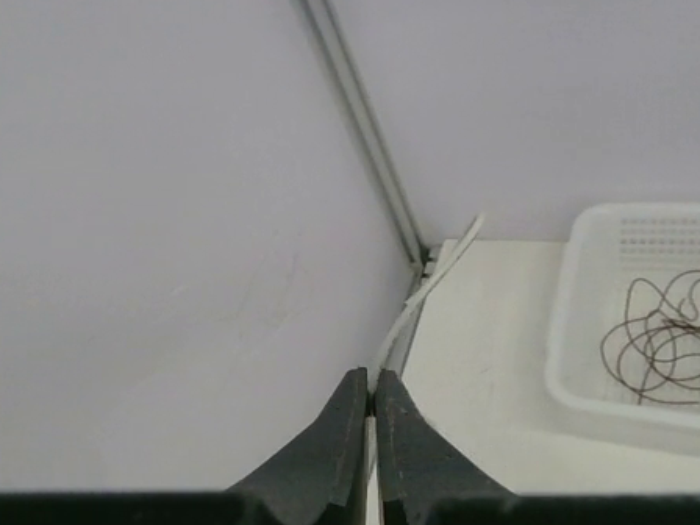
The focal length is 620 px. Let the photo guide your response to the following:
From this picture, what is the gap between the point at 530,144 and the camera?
71.0cm

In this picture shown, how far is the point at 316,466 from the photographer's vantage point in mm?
84

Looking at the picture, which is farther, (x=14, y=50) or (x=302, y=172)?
(x=302, y=172)

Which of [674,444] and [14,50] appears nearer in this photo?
[14,50]

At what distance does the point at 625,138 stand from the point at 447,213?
10.23 inches

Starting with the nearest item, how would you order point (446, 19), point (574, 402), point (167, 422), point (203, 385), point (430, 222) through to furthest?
point (167, 422), point (203, 385), point (574, 402), point (446, 19), point (430, 222)

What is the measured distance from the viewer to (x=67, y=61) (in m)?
0.412

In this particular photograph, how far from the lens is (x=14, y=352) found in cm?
38.1

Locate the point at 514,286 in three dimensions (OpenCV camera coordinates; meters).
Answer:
(0.218, 0.032, 0.800)

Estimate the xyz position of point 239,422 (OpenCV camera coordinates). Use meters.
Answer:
(-0.104, 0.152, 0.578)

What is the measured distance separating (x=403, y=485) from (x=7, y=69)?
392mm

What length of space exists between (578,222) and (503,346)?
0.174 m

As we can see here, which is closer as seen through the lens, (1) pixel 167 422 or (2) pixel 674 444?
(1) pixel 167 422

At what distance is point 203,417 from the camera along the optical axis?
0.533m

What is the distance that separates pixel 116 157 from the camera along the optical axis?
448mm

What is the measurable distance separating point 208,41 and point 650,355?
21.86 inches

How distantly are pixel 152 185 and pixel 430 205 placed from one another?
1.491ft

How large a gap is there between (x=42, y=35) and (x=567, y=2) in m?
0.437

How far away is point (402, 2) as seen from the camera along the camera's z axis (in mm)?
627

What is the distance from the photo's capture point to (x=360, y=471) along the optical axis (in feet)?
0.278

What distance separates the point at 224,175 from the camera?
1.811ft

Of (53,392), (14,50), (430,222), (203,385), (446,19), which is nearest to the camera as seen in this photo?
(14,50)

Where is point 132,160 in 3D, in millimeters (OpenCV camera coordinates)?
(-158, -74, 459)
